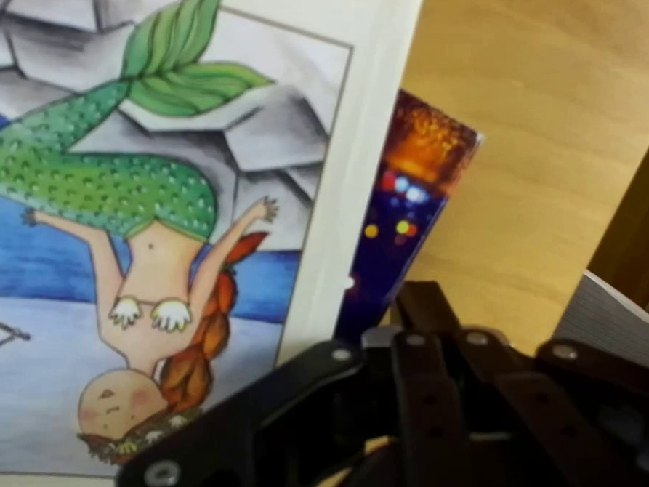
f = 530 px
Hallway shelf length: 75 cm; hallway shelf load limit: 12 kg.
Question: Which has the lower depth value, pixel (97, 214) or the dark blue-and-orange cover at (410, 205)? Answer in a sentence.
Answer: Between the dark blue-and-orange cover at (410, 205) and pixel (97, 214), the nearer to the camera turns out to be pixel (97, 214).

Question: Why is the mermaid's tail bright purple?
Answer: It isn't purple; it's green.

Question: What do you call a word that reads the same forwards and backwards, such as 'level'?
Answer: A word that reads the same in both directions is called a palindrome.

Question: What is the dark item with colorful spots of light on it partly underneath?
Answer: The mermaid picture

Question: How long would a straight line from the dark blue-and-orange cover at (410, 205) to pixel (631, 261) be? Answer in a sentence.
Answer: Between the dark blue-and-orange cover at (410, 205) and pixel (631, 261), the distance is 110.0 centimeters.

Question: Next, the distance between pixel (546, 187) and pixel (23, 202). Answer in a sentence.
Answer: Taking depth into account, pixel (546, 187) and pixel (23, 202) are 15.1 centimeters apart.

Question: What is the distance between the camera and pixel (187, 67)? Answer in a sentence.
Answer: From the lens, pixel (187, 67) is about 11.3 centimeters away.

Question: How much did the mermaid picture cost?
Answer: Can't tell from the photo.

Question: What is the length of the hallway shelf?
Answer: The hallway shelf is 75 cm long.

